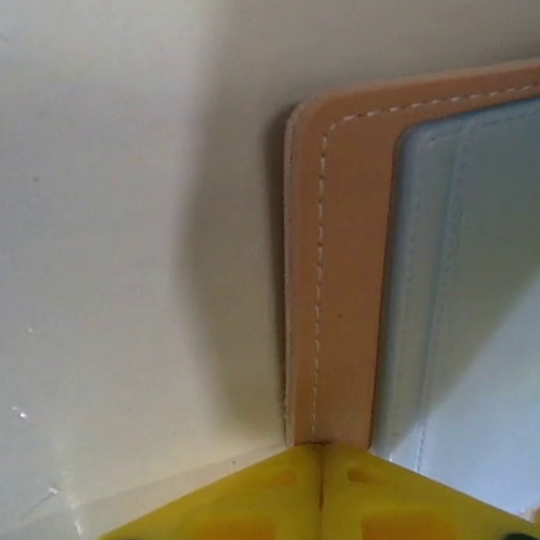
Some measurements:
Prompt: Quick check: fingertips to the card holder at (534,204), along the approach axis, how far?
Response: Looks like 0.015 m.

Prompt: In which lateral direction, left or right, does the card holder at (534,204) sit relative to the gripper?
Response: I'm going with right.

